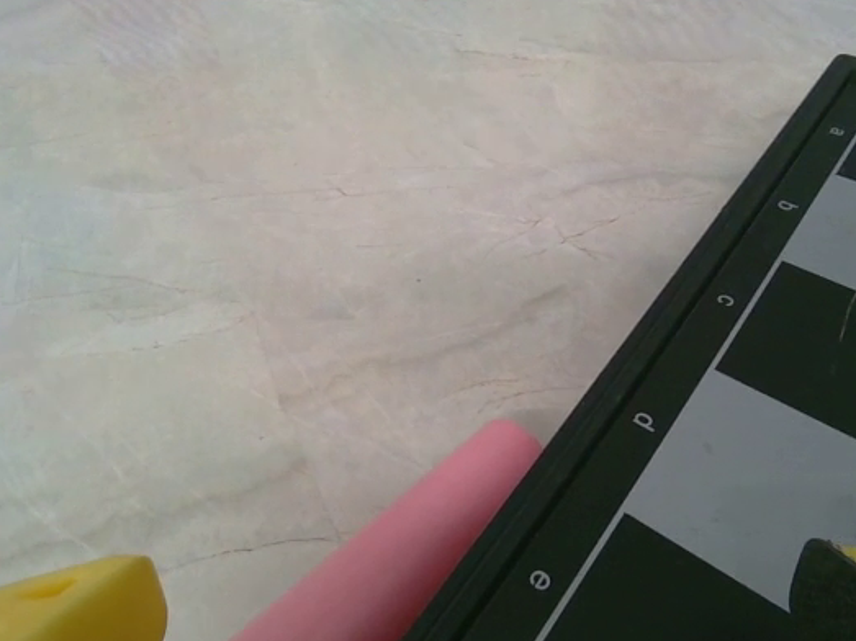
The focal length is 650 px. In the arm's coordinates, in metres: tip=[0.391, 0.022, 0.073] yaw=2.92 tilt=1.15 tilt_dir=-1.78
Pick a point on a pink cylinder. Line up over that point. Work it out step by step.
Pink cylinder: at (365, 604)
Where the gripper would land: (487, 629)
Error right in the picture: about -0.024 m
Error up in the picture: about 0.008 m
Picture right, in the arm's axes = (cos(yaw), sin(yaw)) = (cos(2.92), sin(2.92)) = (-0.976, 0.220)
Picture up, in the arm's axes = (-sin(yaw), cos(yaw)) = (-0.220, -0.976)
Move = error right * picture right + error up * picture up = -0.024 * (-0.976, 0.220) + 0.008 * (-0.220, -0.976) = (0.022, -0.013) m
Goal = tip + move = (0.391, 0.022) + (0.022, -0.013) = (0.413, 0.009) m
Length of the move = sqrt(0.022^2 + (-0.013)^2) = 0.026 m
Lined up already (within 0.02 m)? 0.026 >= 0.02, so no
